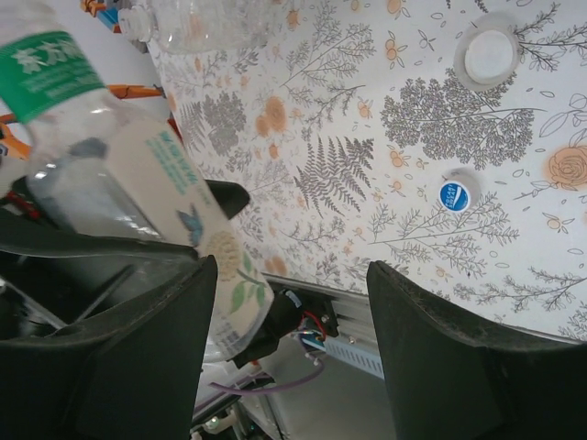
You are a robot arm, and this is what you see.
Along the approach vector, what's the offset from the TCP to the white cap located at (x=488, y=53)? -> approx. 6.7 in
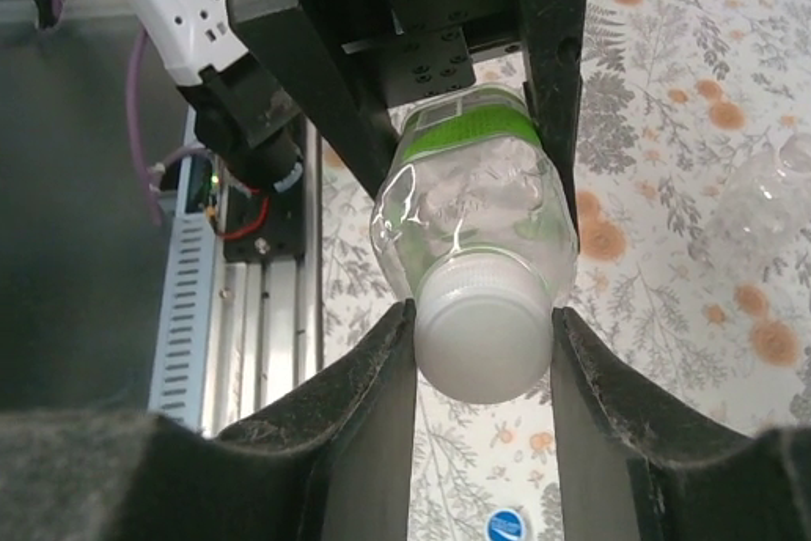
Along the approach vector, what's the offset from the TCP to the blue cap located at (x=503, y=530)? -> approx. 1.6 in
